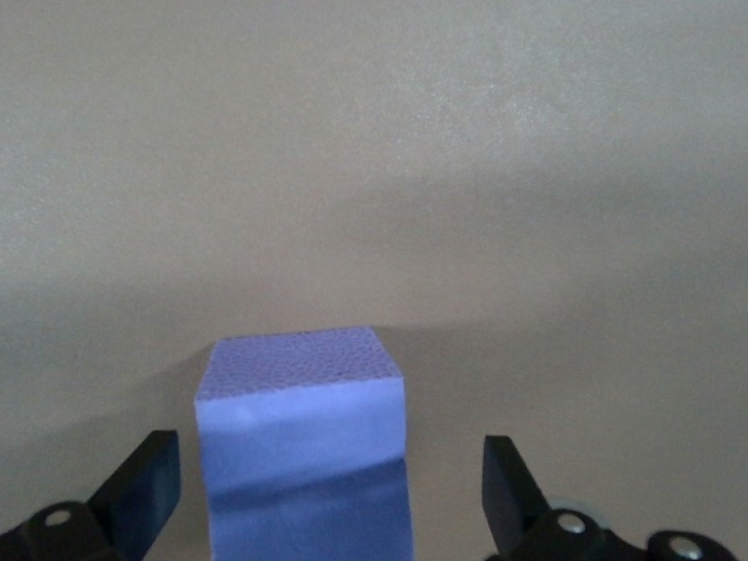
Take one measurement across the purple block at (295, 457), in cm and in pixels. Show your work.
Real span ≈ 5.6 cm
Endpoints: (202, 465), (405, 448)
Span in the image = √((405 - 202)² + (465 - 448)²) = 204 px
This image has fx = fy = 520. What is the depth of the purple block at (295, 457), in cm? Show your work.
Distance = focal length × real span / span in the image = 520 × 5.6 / 204 = 14.3 cm
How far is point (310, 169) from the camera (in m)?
0.192
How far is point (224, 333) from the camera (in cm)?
19.4
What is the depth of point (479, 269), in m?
0.208
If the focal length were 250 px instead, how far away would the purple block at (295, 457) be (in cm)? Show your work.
Distance = focal length × real span / span in the image = 250 × 5.6 / 204 = 6.9 cm
